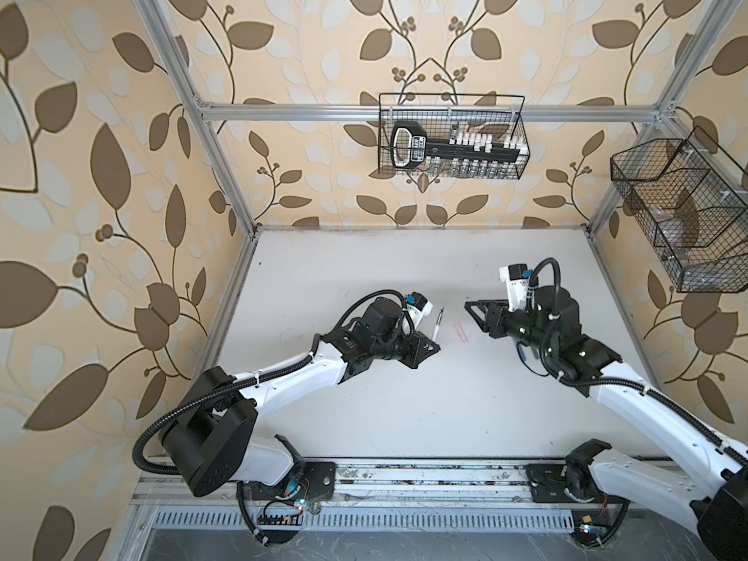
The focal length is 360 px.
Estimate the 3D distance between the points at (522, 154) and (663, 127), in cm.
40.2
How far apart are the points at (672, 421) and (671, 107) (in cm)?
79.7
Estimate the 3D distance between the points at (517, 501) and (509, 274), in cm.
46.2
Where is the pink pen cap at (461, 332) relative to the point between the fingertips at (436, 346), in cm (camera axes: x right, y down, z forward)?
8.2, -0.1, 15.9
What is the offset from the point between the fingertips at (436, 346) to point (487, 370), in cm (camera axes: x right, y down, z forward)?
13.5, 7.8, 8.5
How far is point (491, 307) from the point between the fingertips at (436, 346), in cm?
17.9
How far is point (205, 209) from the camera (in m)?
1.017
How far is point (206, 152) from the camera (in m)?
1.004
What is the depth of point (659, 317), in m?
0.959
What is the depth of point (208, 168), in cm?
102.9
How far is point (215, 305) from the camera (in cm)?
107.6
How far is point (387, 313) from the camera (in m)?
0.648
